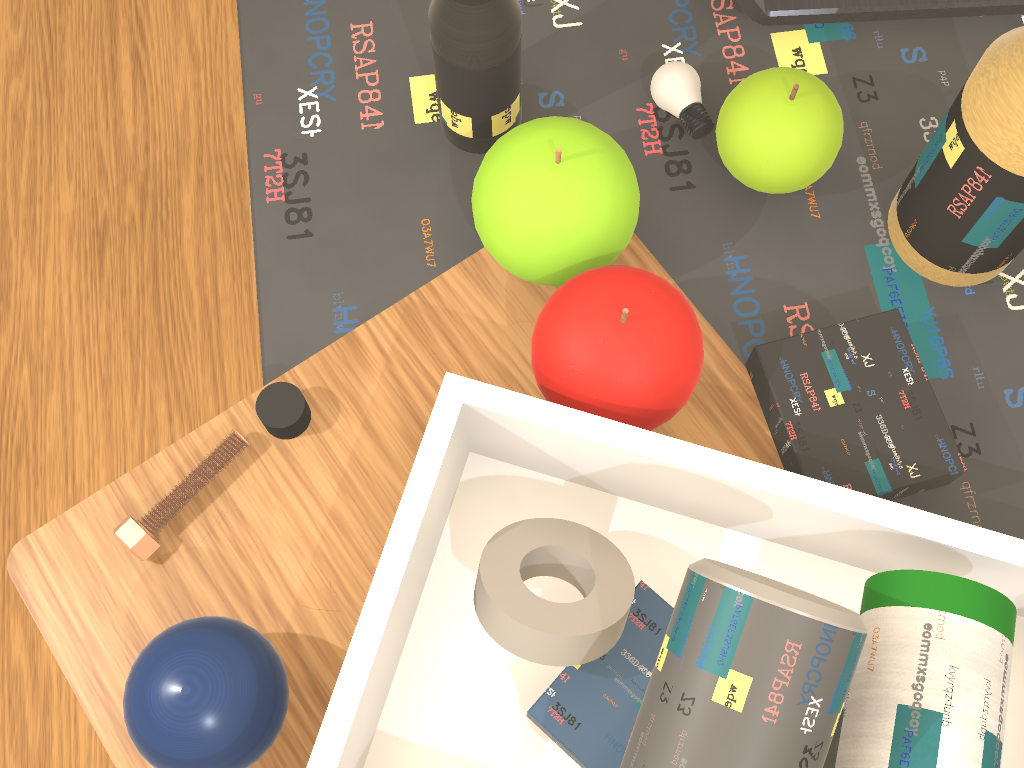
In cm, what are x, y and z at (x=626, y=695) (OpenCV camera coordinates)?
(4.8, 13.0, 48.1)

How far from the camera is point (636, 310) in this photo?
49.5 cm

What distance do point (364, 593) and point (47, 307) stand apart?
33.73 inches

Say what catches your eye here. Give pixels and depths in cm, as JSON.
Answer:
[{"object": "box", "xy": [855, 408], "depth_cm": 52.8}, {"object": "bulb", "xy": [682, 97], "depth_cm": 59.2}]

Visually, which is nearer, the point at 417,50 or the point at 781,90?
the point at 781,90

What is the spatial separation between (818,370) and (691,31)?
0.706ft

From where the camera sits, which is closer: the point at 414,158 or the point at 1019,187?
the point at 1019,187

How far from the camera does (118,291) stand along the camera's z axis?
1249 mm

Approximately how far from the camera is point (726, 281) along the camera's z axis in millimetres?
580

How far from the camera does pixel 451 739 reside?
50.2 centimetres

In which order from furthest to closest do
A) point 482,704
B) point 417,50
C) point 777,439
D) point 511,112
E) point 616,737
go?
point 417,50, point 511,112, point 777,439, point 482,704, point 616,737

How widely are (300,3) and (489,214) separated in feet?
0.665

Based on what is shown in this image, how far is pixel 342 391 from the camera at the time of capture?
560 mm

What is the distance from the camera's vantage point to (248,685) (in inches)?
17.97

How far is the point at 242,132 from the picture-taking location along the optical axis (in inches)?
51.82

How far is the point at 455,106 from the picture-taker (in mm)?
569

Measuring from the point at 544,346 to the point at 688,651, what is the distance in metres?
0.163

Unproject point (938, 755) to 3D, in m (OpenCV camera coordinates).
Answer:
(0.149, 0.130, 0.401)
